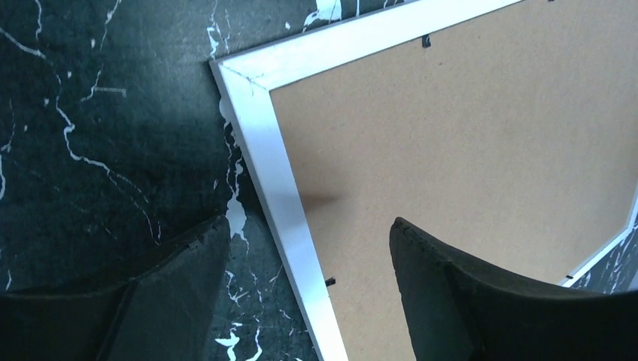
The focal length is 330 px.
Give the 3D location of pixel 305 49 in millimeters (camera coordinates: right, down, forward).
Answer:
(-3, -56, 135)

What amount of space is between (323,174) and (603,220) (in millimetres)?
397

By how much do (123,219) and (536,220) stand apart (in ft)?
1.053

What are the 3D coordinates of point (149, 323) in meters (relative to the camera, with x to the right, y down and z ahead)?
(-0.040, 0.034, 0.079)

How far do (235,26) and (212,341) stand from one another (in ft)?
0.499

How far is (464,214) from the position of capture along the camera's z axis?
0.231 m

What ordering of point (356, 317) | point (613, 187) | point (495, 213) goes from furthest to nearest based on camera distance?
point (613, 187), point (495, 213), point (356, 317)

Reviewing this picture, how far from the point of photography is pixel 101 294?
0.061 meters

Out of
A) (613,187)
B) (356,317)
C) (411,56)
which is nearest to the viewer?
(411,56)

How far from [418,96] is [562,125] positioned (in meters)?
0.165

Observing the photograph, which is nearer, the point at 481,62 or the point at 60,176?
the point at 60,176

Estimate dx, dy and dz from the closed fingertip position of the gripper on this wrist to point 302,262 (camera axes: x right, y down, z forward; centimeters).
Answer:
(-0.3, 2.4, 2.2)

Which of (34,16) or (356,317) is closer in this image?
(34,16)

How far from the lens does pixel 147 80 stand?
0.384 ft

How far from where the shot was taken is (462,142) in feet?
0.669

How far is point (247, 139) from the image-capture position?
0.136 meters

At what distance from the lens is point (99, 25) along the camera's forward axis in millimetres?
105

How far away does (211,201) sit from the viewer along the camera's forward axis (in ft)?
0.472

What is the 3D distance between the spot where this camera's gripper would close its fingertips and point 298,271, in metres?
0.037

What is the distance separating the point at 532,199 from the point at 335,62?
22.8 cm

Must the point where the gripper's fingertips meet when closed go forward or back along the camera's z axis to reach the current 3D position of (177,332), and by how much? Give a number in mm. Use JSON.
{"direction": "back", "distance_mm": 54}

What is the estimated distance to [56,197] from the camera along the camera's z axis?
11.5 centimetres

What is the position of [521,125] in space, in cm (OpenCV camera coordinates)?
(14.9, -4.1, 23.0)

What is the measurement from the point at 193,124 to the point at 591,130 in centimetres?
33.2

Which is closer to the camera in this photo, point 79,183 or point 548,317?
point 548,317

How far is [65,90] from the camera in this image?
10.7 cm

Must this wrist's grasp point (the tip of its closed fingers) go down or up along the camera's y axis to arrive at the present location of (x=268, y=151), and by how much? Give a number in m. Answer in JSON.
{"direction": "up", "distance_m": 0.032}
